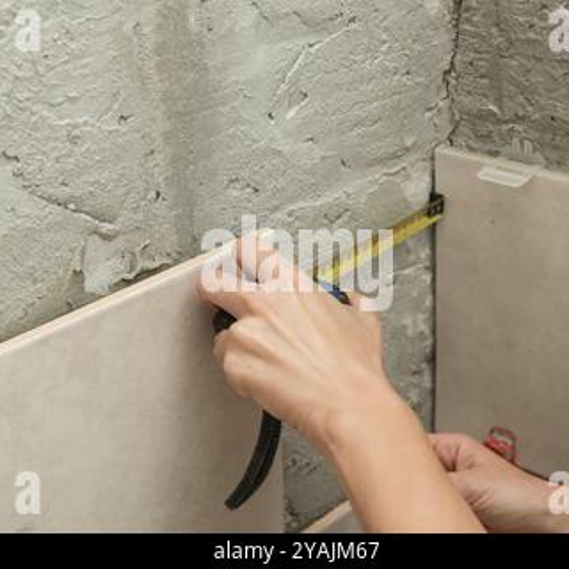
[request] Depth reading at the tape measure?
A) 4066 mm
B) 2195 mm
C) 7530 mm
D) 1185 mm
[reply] D) 1185 mm
